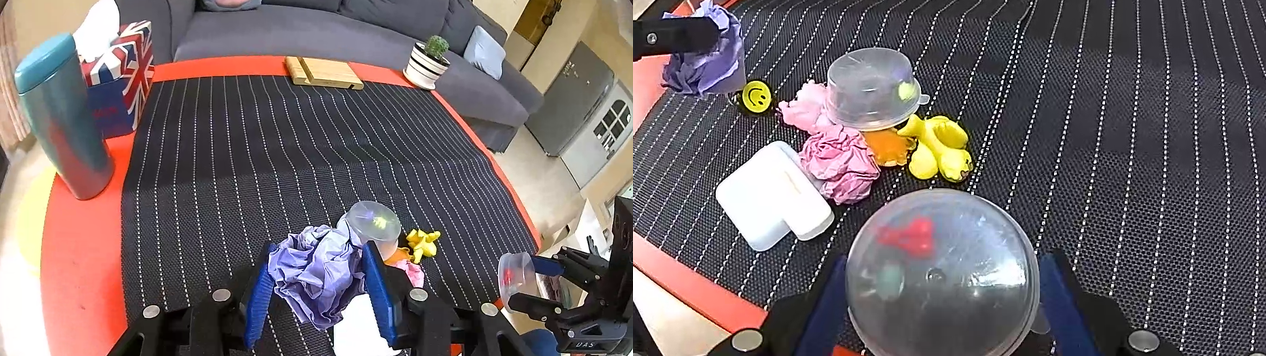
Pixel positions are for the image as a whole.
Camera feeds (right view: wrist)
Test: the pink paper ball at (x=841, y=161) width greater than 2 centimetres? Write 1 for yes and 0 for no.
1
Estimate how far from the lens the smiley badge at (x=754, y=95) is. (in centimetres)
Depth: 26.8 centimetres.
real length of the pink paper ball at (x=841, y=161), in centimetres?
Best guess, 4.3 centimetres.
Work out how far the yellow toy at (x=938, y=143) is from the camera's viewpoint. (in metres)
0.215 metres from the camera.
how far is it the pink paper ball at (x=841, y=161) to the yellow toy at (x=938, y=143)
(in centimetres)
Straight line: 5.0 centimetres.
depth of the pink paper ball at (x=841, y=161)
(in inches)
Estimated at 7.9 inches.
